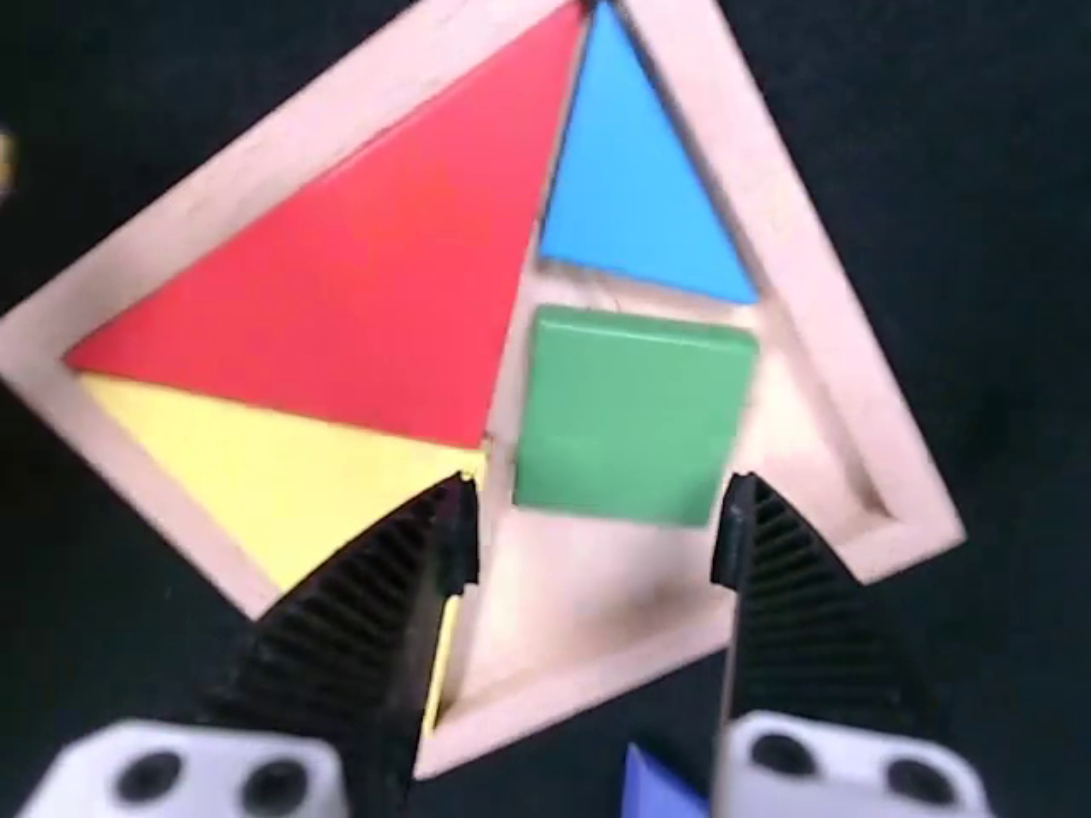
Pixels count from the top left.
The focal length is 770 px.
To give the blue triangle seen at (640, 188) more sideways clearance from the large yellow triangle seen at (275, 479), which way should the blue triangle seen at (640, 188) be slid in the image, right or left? Right.
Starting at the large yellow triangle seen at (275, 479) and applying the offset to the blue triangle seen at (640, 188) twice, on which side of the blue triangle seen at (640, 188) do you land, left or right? Right.
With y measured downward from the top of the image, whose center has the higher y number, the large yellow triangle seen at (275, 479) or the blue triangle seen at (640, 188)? The large yellow triangle.
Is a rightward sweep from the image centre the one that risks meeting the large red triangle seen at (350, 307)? No.
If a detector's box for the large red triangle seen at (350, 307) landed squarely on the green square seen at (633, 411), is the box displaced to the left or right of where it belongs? Right.
